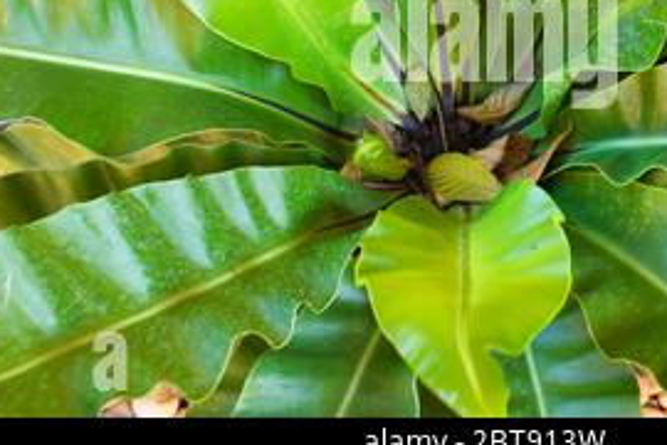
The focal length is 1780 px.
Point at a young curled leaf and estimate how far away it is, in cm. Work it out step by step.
Position in the image: (468, 288)
Edge pixels: (423, 381), (517, 184)
Size in the image = sqrt((517 - 423)**2 + (381 - 184)**2) = 218 px
True size ~ 12.5 cm
Depth = focal length * true size / size in the image = 1780 * 12.5 / 218 = 102.1 cm
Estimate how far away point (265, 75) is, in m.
1.205
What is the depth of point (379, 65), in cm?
118.9
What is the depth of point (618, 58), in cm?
114.9
